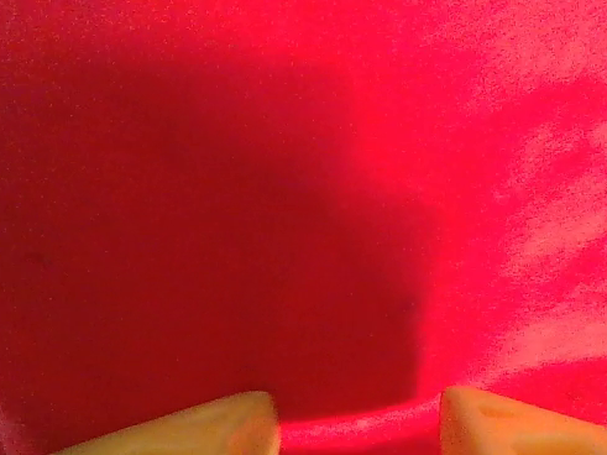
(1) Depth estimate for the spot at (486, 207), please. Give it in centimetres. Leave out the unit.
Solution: 9.4
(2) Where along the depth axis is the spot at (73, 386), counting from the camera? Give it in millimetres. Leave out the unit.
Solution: 89
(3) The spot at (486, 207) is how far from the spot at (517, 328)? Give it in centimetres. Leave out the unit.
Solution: 3.1
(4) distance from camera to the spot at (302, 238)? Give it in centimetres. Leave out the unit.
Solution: 9.2
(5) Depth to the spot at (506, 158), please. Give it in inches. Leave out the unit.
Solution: 3.7
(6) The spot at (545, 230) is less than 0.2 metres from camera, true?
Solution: Yes
